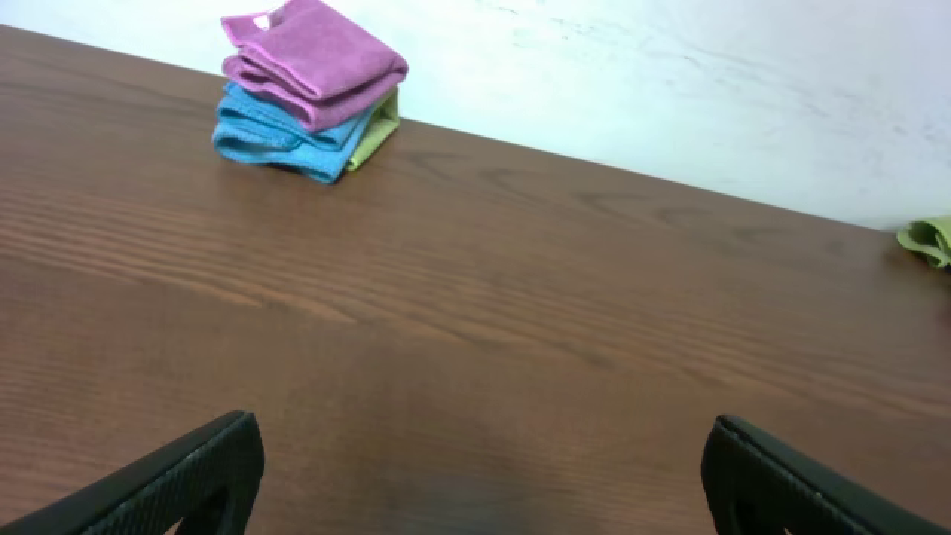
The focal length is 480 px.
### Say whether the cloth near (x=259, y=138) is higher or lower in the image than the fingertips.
Higher

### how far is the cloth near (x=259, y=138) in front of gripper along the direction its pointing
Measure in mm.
Approx. 354 millimetres

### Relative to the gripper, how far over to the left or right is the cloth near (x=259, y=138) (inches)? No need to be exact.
Left 8 inches

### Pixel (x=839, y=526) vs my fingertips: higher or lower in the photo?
Lower

